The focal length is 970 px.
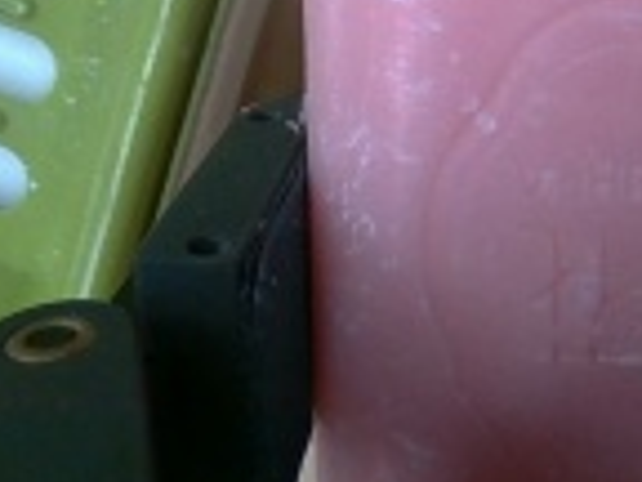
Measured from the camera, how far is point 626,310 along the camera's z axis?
0.213 feet

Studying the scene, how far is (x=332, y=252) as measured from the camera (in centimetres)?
6.9

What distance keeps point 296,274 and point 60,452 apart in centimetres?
2.0

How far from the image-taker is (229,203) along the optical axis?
0.230 feet

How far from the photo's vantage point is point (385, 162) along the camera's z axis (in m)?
0.07

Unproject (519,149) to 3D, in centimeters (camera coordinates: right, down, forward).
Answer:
(1.3, -0.6, 6.3)

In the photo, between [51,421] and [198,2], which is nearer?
[51,421]

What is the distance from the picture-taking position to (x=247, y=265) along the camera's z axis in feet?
0.21

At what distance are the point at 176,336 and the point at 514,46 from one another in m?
0.03

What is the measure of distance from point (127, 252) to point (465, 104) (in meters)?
0.07

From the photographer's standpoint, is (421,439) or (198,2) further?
(198,2)

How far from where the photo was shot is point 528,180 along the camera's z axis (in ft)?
0.21

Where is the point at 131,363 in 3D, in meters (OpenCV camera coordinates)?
(-0.011, 0.008, 0.065)

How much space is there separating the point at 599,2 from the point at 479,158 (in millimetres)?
13

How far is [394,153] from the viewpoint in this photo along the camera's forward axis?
6.5 centimetres

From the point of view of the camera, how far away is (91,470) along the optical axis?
0.06 m

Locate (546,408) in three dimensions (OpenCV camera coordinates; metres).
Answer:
(0.016, 0.012, 0.068)

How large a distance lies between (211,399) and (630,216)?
30 mm

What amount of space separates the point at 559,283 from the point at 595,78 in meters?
0.01

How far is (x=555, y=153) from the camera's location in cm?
6.2
